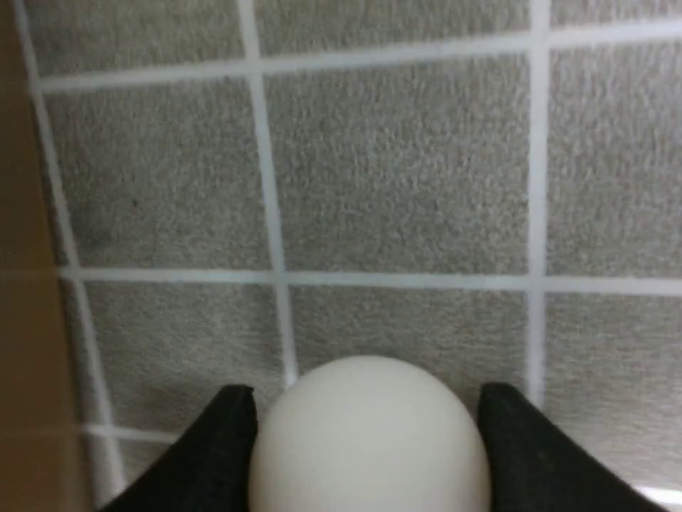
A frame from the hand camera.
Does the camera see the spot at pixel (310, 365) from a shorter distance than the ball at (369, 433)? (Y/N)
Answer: N.
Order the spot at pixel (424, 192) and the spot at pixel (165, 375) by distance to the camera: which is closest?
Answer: The spot at pixel (424, 192).
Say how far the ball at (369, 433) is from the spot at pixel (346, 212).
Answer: 4.2cm.
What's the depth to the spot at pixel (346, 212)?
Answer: 11.8cm.
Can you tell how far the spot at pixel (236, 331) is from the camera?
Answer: 13.3cm.
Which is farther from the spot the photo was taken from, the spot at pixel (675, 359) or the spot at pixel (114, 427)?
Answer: The spot at pixel (114, 427).
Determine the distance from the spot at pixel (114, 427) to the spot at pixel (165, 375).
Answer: 2.2cm.
